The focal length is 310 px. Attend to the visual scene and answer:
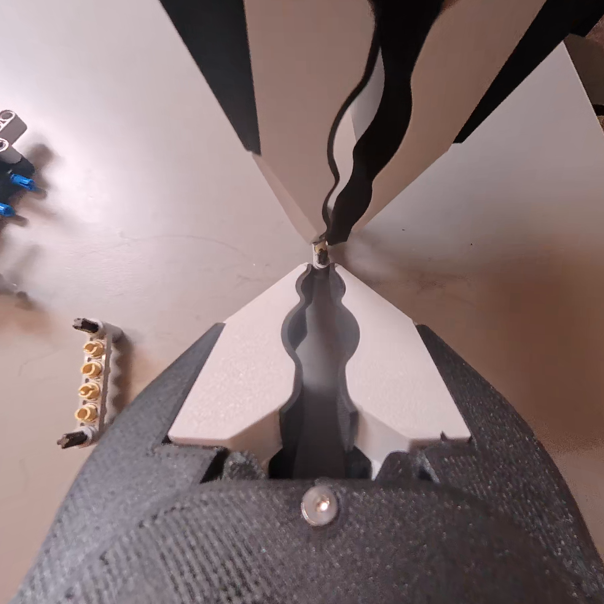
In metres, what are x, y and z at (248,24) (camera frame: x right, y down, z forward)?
(-0.009, -0.050, 0.055)

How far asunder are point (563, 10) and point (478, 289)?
0.120 m

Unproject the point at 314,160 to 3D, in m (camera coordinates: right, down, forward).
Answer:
(0.004, -0.040, 0.085)

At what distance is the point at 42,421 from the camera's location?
132 mm

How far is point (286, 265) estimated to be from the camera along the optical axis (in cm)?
15.7

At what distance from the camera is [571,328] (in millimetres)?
156

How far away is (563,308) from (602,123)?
1573 millimetres

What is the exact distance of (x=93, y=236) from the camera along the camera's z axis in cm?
15.5

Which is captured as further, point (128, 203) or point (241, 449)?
point (128, 203)

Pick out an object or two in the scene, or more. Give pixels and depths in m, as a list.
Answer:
- plain pale worktop [155, 49]: 0.190 m

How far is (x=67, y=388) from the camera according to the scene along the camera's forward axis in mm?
136

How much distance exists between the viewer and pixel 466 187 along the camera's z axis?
0.582 feet

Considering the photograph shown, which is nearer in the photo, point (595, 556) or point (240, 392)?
point (595, 556)

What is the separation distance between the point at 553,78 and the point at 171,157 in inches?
10.63

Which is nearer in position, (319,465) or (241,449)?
(241,449)

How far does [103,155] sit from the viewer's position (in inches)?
6.61

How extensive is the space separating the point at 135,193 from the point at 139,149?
0.091 feet

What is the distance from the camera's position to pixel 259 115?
0.071 meters
